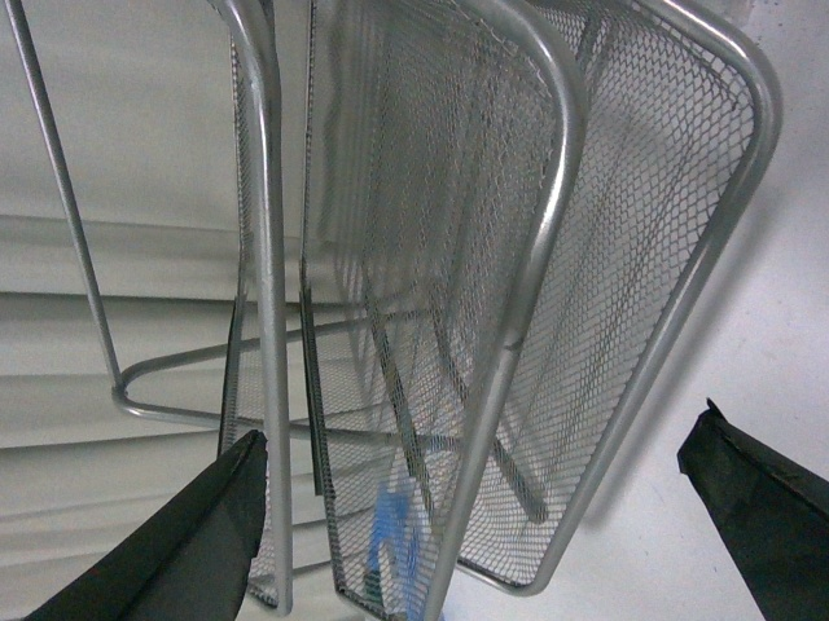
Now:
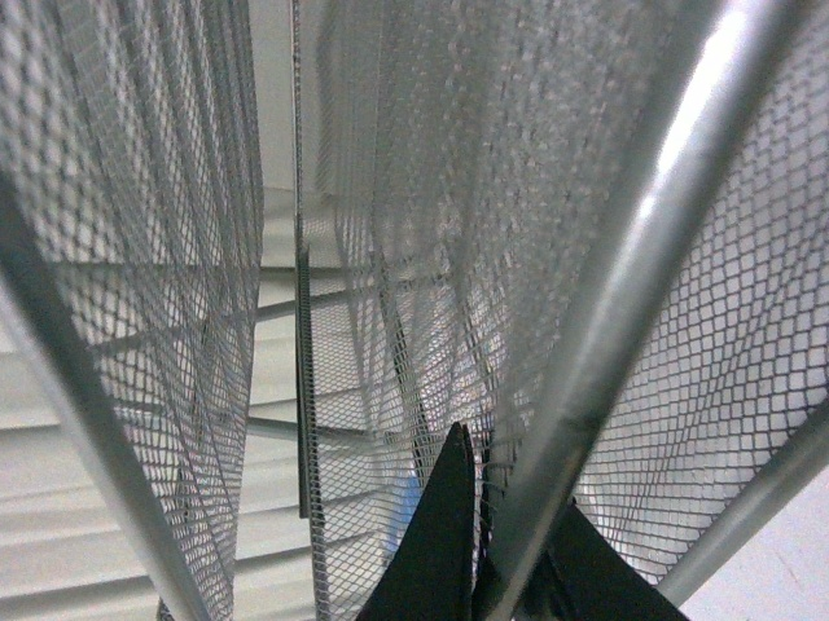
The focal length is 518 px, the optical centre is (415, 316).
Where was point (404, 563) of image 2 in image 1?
on the gripper
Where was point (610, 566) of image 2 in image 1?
on the gripper
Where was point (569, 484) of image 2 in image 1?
on the gripper
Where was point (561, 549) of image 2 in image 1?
on the gripper
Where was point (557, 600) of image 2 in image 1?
on the gripper
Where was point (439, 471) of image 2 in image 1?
on the gripper
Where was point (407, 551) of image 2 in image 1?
on the gripper
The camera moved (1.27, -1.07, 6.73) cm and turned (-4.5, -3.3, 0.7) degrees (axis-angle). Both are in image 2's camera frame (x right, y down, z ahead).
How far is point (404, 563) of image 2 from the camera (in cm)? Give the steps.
Match in image 1: it moves with the camera, so can't triangulate
Depth by eye ≈ 6.4 cm
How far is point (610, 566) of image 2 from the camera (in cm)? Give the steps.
Match in image 1: it moves with the camera, so can't triangulate
Depth by eye ≈ 6.4 cm
